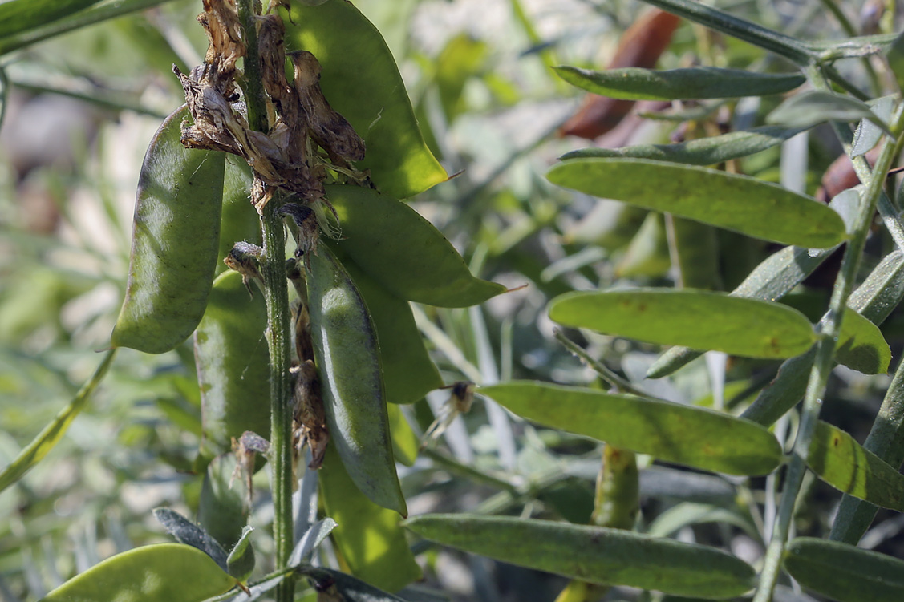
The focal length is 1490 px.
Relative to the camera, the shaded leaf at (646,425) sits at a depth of four inches.
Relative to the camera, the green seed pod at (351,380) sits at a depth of five inches.
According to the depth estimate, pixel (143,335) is five inches from the camera.
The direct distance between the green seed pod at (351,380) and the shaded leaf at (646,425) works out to one inch.
